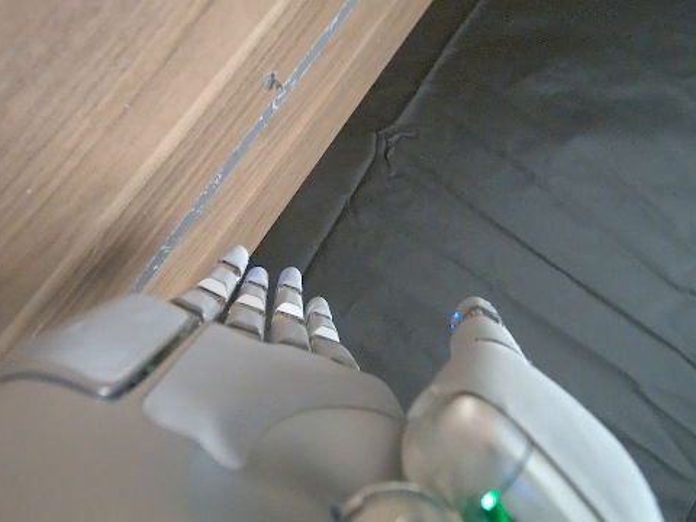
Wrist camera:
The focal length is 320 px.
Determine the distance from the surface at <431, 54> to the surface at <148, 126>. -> about 57.2 centimeters
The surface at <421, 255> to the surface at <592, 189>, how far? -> about 32.7 centimeters
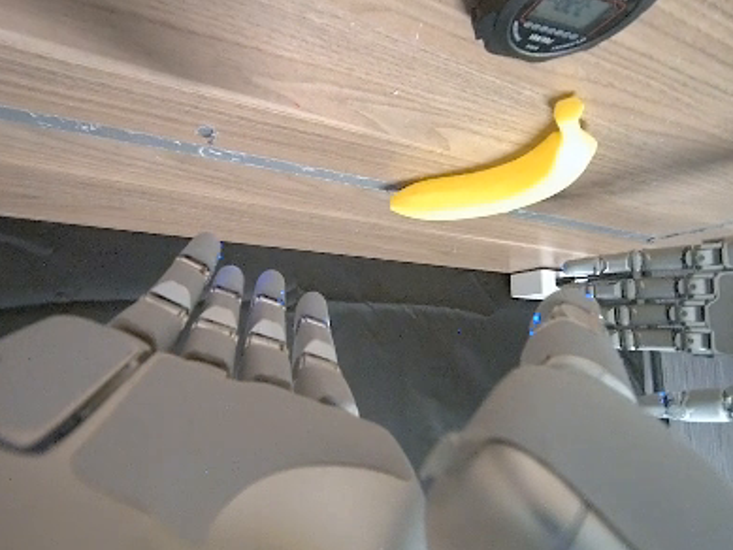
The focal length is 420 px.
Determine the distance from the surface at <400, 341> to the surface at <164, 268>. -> about 37.9 centimeters
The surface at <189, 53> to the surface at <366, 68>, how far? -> about 9.3 centimeters
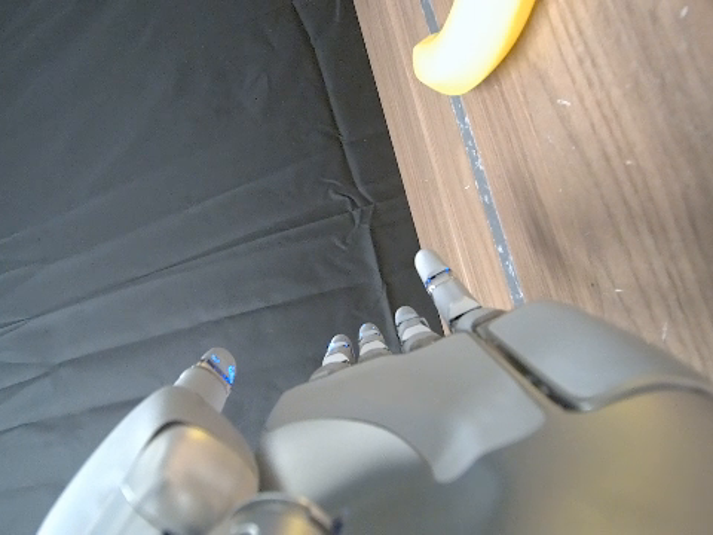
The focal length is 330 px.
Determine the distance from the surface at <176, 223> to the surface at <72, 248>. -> about 20.1 centimeters
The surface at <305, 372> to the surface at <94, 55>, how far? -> about 68.6 centimeters
